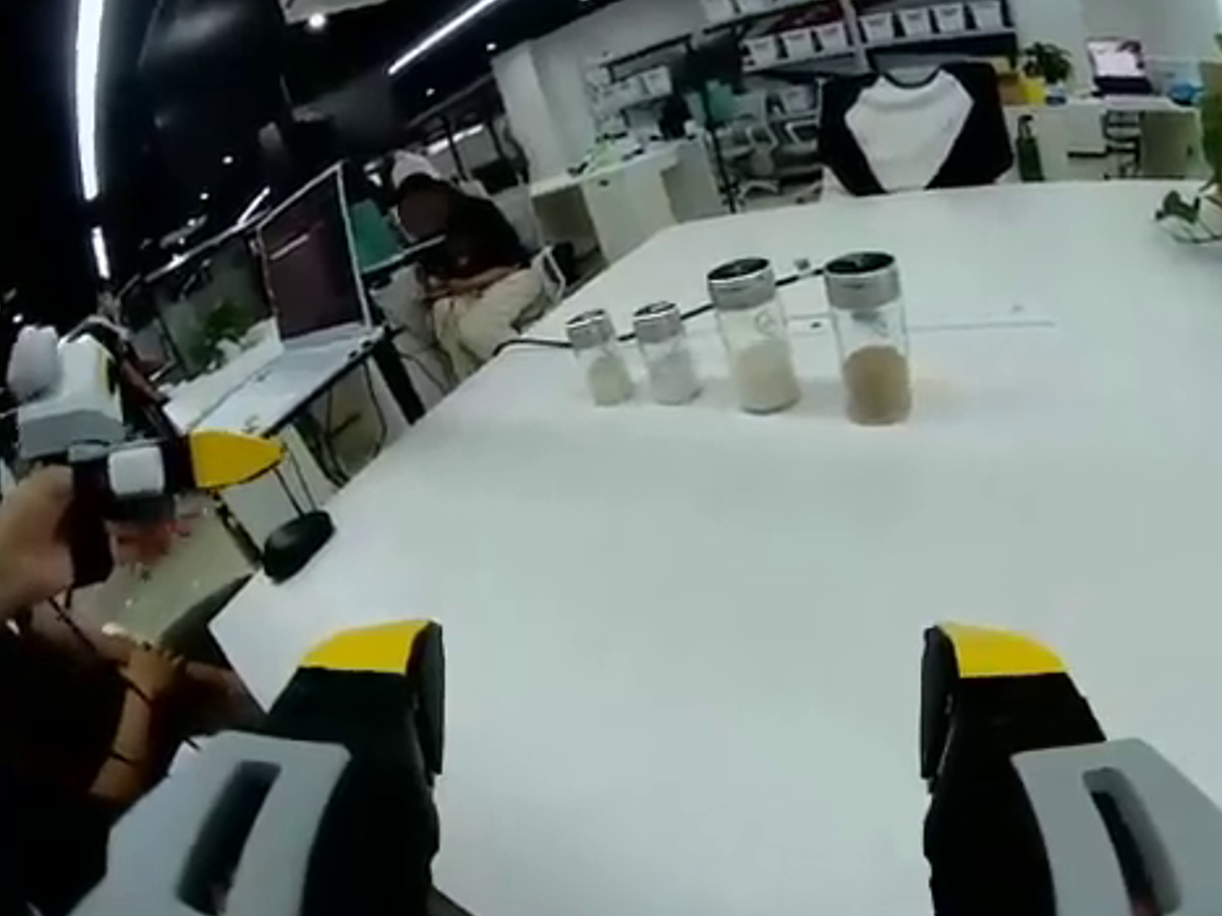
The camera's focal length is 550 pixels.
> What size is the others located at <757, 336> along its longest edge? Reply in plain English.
Around 0.4 ft long.
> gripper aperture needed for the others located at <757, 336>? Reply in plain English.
The others located at <757, 336>: about 0.2 ft.
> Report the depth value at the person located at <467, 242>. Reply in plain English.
7.1 ft from the camera.
